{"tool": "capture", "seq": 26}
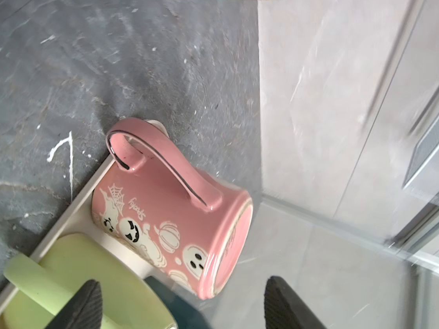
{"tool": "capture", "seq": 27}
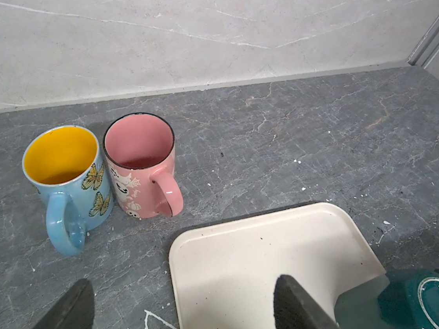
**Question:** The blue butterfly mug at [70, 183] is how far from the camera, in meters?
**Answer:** 0.281m

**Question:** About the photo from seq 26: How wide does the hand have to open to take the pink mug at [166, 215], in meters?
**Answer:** 0.082m

